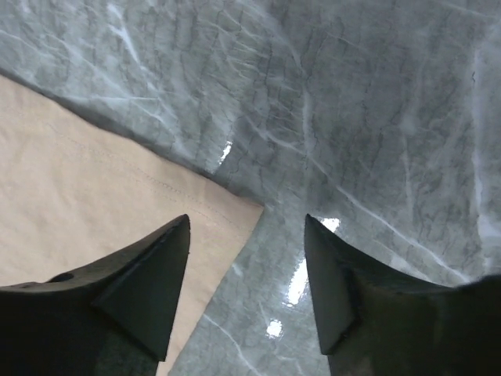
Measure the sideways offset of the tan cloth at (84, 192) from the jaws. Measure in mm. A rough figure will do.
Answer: 97 millimetres left
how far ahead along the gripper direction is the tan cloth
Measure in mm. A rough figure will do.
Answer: roughly 31 millimetres
